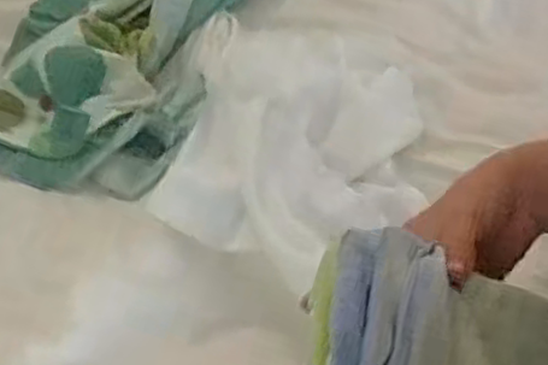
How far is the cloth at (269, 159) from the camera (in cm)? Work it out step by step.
Edge pixels: (193, 125), (424, 204)
Physical size ≈ 27.3 cm
Apparent size = √((424 - 193)² + (204 - 125)²) = 244 px
Focal length ≈ 770 px
Depth = focal length · physical size / apparent size = 770 · 27.3 / 244 = 86.2 cm
